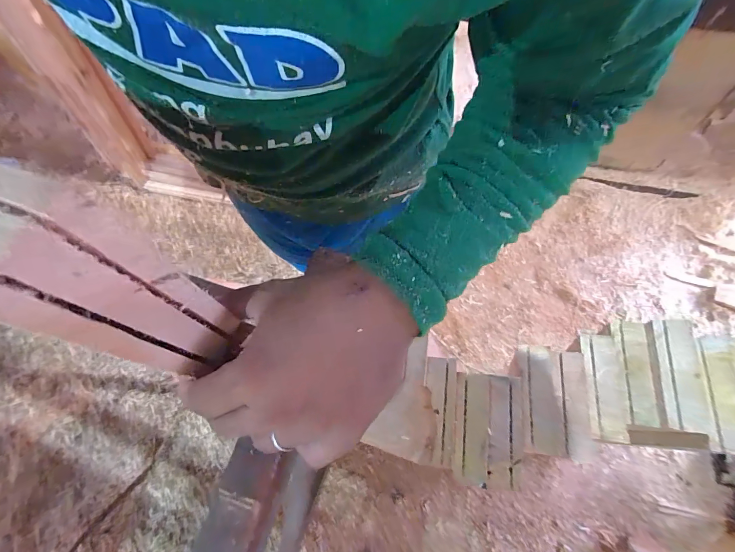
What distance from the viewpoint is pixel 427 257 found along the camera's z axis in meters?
0.20

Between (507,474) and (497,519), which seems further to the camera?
(497,519)

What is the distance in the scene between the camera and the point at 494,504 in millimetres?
1019

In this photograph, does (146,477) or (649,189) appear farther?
(649,189)

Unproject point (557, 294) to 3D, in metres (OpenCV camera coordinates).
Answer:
(0.702, 0.068, 1.260)

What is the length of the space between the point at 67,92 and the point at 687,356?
177.0 centimetres

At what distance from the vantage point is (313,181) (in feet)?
1.06

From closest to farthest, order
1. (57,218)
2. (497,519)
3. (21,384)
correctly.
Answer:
1. (57,218)
2. (497,519)
3. (21,384)

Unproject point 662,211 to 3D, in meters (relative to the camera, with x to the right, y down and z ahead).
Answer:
(1.077, -0.234, 1.243)

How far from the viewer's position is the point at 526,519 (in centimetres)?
102.5

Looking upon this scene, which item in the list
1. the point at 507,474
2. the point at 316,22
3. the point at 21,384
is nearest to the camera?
the point at 316,22

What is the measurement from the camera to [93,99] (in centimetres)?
118.6

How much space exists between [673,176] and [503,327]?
75.6 cm

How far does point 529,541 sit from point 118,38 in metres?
1.37

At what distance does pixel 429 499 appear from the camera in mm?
1020

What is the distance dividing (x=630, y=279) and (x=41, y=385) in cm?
214.6

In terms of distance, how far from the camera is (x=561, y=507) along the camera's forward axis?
103.6 centimetres

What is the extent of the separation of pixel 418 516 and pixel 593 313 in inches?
34.90

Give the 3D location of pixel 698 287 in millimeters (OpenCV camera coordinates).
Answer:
(1221, 42, 1257)

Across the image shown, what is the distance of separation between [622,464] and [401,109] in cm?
127.7

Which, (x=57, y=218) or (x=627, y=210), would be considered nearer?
(x=57, y=218)

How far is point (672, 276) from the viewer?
129.9cm

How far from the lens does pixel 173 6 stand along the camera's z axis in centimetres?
14.4
